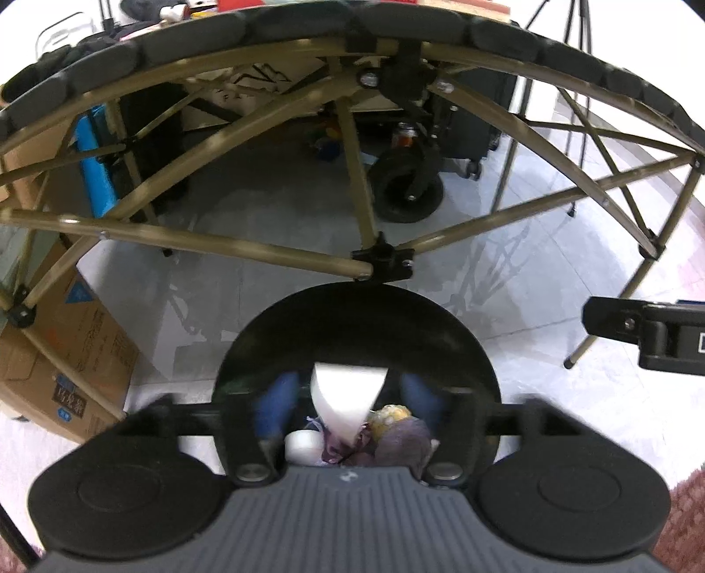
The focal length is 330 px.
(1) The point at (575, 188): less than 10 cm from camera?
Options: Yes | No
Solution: No
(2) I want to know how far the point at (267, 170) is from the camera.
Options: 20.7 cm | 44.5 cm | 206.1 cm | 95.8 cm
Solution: 95.8 cm
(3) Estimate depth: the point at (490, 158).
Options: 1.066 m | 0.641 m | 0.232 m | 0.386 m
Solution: 1.066 m
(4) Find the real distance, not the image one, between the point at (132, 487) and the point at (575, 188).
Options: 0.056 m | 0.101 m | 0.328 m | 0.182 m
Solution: 0.328 m
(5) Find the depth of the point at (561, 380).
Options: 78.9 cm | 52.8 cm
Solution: 52.8 cm
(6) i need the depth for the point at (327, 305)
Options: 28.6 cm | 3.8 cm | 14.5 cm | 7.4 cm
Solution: 28.6 cm
